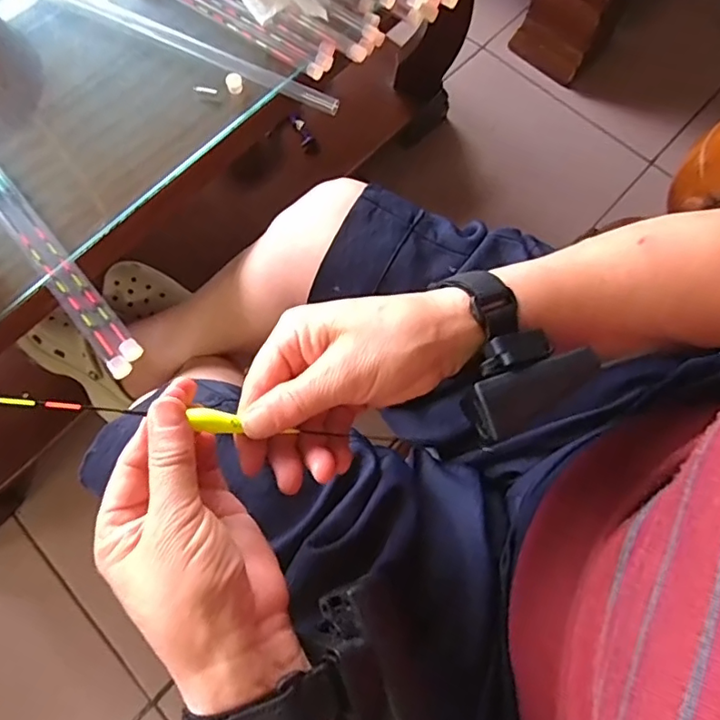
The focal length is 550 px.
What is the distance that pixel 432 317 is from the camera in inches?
11.80

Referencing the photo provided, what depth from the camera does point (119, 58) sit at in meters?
0.513

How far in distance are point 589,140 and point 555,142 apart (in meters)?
0.061

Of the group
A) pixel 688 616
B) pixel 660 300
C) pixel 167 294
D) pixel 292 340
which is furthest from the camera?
pixel 167 294

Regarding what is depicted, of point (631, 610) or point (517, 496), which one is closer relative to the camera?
point (631, 610)

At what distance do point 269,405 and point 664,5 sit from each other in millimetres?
1402

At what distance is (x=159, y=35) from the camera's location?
0.514m

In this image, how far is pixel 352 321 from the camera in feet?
0.959

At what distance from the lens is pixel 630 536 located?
1.034 feet

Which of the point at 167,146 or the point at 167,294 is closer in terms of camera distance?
the point at 167,146

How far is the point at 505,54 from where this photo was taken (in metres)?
1.085

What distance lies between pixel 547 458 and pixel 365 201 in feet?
0.787

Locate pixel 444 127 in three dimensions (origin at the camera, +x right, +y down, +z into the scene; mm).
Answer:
(159, -453, 1038)

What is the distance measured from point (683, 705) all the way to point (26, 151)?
0.597 metres

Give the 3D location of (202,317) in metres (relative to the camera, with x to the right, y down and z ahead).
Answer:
(-0.178, -0.050, 0.601)

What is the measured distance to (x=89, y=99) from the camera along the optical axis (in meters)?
0.505

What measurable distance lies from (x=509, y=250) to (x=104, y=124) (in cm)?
40.3

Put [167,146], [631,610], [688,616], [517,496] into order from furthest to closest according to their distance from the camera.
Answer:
[167,146], [517,496], [631,610], [688,616]

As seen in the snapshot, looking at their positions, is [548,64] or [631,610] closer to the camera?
[631,610]

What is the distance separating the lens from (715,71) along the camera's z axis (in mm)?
1311

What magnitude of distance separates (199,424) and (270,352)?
2.13 inches

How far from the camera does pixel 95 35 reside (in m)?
0.518

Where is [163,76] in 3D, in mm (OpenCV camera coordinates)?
(-198, -286, 509)
